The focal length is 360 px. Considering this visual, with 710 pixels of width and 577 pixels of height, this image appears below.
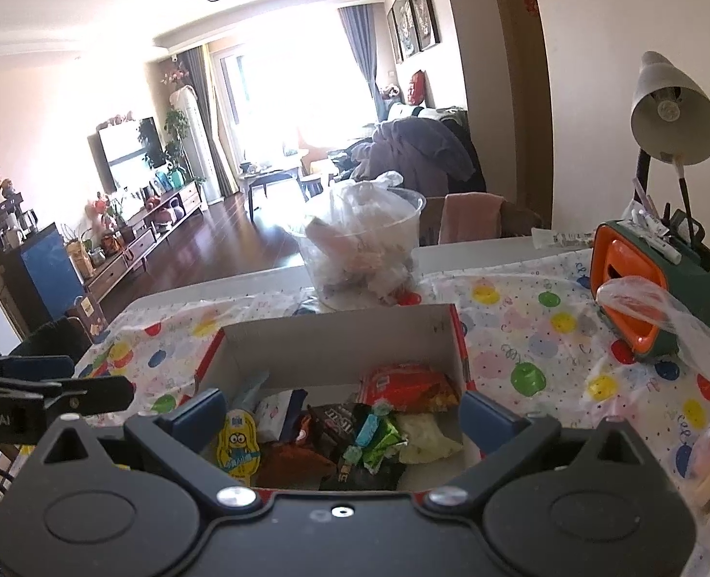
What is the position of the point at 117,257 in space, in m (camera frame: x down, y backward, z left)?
(-0.290, -2.575, 2.004)

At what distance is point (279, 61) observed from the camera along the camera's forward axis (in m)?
4.008

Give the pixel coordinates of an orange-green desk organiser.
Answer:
(695, 287)

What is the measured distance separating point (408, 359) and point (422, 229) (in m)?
0.601

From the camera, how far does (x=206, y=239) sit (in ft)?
11.712

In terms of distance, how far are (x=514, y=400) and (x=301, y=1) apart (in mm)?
4564

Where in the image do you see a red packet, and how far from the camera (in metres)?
(403,383), 0.360 metres

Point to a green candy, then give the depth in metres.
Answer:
(381, 440), 0.310 metres

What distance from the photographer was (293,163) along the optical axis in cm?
356.9

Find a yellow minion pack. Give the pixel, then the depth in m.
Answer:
[238,446], 0.327 m

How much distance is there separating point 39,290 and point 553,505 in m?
2.630

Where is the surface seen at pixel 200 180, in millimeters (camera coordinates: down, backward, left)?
(-1446, -4314, 2019)

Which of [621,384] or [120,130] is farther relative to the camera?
[120,130]

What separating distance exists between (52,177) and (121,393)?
10.742 ft

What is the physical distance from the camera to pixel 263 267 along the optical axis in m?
2.739

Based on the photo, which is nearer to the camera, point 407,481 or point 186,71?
point 407,481

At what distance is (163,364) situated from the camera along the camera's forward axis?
546 millimetres

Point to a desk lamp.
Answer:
(673,109)

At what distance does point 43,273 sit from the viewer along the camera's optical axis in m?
1.718

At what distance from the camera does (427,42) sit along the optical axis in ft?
7.218

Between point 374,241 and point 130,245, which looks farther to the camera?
point 130,245

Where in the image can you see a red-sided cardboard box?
(337, 337)

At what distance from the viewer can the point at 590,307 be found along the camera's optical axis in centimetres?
48.1
